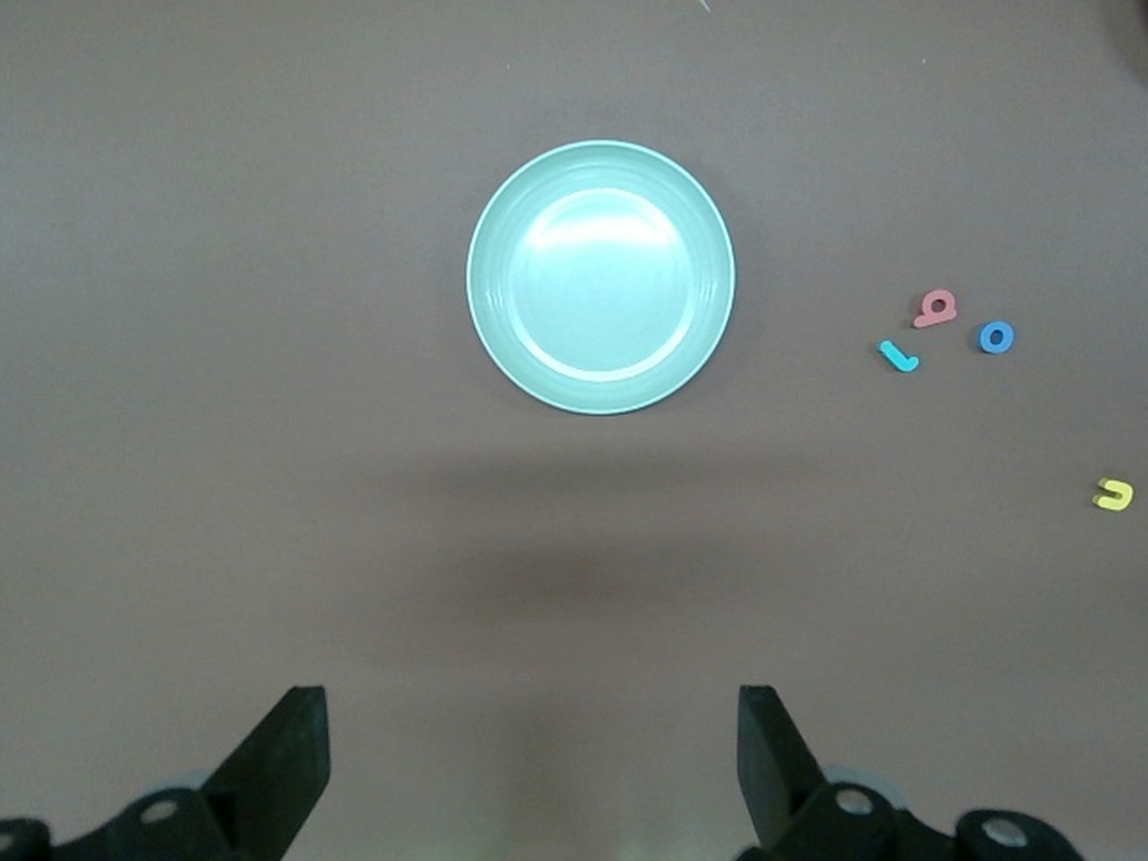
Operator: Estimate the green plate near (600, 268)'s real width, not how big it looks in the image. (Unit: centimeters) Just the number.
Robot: 19.6
